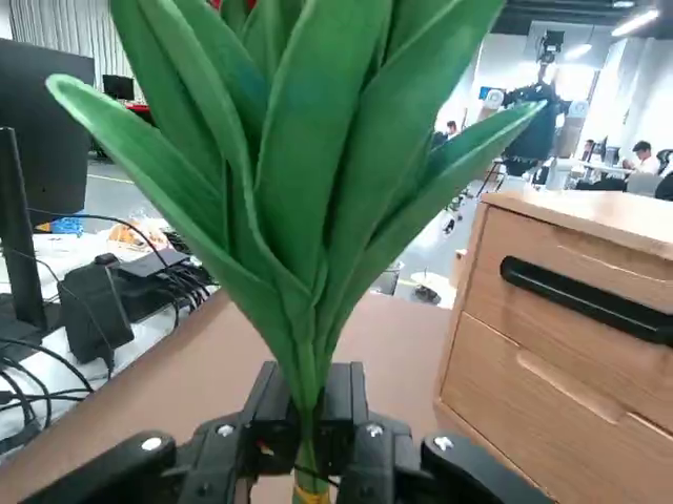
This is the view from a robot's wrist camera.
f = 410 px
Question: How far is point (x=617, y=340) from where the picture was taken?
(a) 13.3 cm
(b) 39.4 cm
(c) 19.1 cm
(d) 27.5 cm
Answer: (b)

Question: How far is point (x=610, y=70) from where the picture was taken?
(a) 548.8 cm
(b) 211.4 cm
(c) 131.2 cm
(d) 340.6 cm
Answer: (a)

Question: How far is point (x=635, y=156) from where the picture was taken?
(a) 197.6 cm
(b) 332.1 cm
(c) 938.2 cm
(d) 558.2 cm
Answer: (d)

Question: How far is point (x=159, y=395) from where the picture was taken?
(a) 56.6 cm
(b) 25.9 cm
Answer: (a)

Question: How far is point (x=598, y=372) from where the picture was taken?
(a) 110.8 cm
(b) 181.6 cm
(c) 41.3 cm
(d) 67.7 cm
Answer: (c)

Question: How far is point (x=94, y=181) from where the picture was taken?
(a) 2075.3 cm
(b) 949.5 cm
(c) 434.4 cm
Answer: (c)

